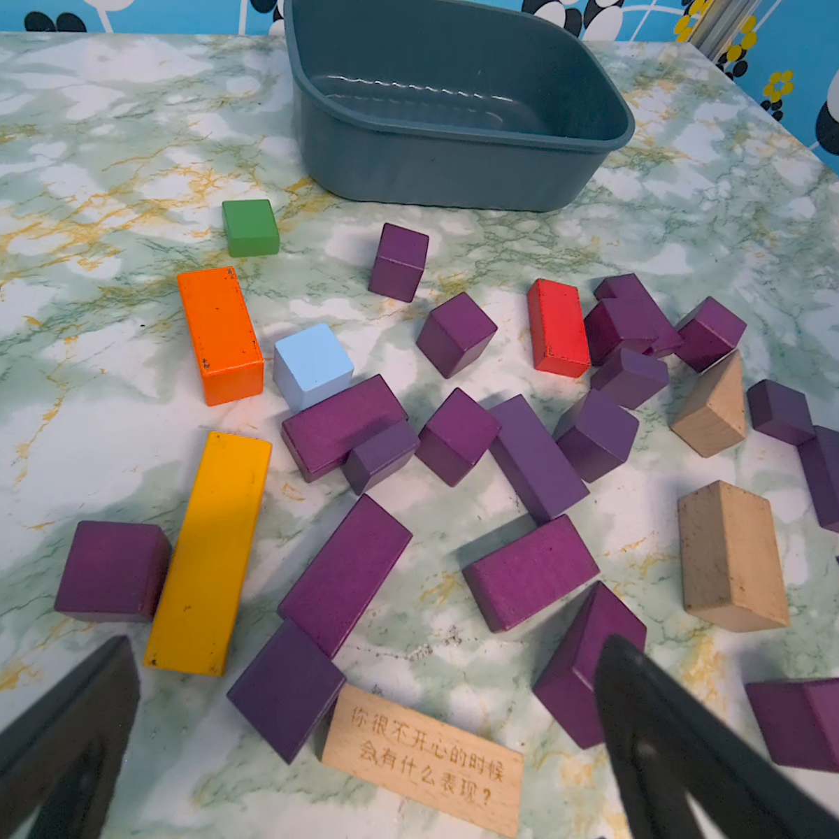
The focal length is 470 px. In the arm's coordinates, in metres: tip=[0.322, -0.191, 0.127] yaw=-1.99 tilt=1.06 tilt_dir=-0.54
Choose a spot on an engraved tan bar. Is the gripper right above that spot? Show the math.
Engraved tan bar: pixel (422, 770)
Spot straight below the gripper: (308, 685)
Offset right in the image ~ 0.046 m
Offset up in the image ~ -0.024 m
Image right, in the arm's axes = (cos(yaw), sin(yaw)) = (cos(-1.99), sin(-1.99)) = (-0.407, -0.913)
Image up, in the arm's axes = (-sin(yaw), cos(yaw)) = (0.913, -0.407)
Move = offset right * image right + offset up * image up = 0.046 * (-0.407, -0.913) + (-0.024) * (0.913, -0.407) = (-0.041, -0.032) m
Target = tip + move = (0.322, -0.191) + (-0.041, -0.032) = (0.281, -0.223) m
Length of the move = sqrt((-0.041)**2 + (-0.032)**2) = 0.052 m
Lined up (within 0.02 m)? 0.052 >= 0.02, so no
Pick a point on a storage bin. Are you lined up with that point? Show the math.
Storage bin: pixel (448, 173)
Spot straight below the gripper: (308, 685)
Offset right in the image ~ 0.077 m
Offset up in the image ~ 0.279 m
Image right, in the arm's axes = (cos(yaw), sin(yaw)) = (cos(-1.99), sin(-1.99)) = (-0.407, -0.913)
Image up, in the arm's axes = (-sin(yaw), cos(yaw)) = (0.913, -0.407)
Move = offset right * image right + offset up * image up = 0.077 * (-0.407, -0.913) + 0.279 * (0.913, -0.407) = (0.223, -0.184) m
Target = tip + move = (0.322, -0.191) + (0.223, -0.184) = (0.545, -0.375) m
Length of the move = sqrt(0.223**2 + (-0.184)**2) = 0.289 m
Lined up (within 0.02 m)? 0.289 >= 0.02, so no
